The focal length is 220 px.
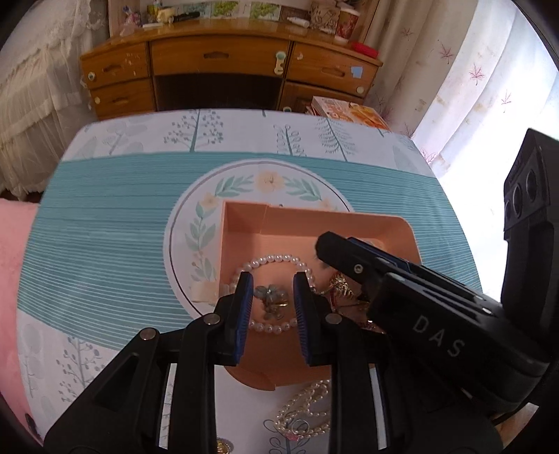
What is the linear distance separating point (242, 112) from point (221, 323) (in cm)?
31.3

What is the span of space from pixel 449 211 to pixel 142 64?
0.99 meters

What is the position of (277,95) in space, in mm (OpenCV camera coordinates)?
(14, -475, 724)

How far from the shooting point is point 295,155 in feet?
0.89

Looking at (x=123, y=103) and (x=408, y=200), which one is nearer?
(x=408, y=200)

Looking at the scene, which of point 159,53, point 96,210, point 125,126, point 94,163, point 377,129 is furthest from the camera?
point 159,53

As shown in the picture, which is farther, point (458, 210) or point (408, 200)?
point (458, 210)

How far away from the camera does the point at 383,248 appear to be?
21.2cm

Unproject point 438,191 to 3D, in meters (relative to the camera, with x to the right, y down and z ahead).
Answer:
(0.294, -0.050, 0.301)

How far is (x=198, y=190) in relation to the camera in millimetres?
219

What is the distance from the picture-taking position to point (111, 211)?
0.19m

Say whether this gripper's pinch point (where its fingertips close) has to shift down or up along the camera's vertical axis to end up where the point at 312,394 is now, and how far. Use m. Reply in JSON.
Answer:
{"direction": "down", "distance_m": 0.109}

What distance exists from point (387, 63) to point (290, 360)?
0.97 metres

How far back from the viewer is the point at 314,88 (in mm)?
694

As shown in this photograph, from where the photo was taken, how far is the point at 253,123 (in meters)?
0.29

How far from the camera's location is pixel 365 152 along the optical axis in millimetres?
308

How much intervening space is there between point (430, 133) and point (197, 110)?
2.019 feet

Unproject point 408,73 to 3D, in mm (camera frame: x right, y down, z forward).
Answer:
(475, -512, 512)

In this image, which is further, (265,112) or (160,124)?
(265,112)

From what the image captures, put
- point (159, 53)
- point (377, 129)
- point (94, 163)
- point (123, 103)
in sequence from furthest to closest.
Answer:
1. point (123, 103)
2. point (159, 53)
3. point (377, 129)
4. point (94, 163)

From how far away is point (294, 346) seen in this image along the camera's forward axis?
15.1 centimetres

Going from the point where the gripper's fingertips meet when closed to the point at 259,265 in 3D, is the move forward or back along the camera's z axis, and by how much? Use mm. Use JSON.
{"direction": "forward", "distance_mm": 54}

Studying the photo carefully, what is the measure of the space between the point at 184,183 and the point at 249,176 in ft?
0.24

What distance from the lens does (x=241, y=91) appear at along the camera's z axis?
27.65 inches

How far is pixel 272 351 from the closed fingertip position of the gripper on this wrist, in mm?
71

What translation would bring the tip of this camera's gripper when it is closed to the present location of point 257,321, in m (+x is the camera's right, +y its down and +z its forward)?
(-0.013, 0.047, 0.026)
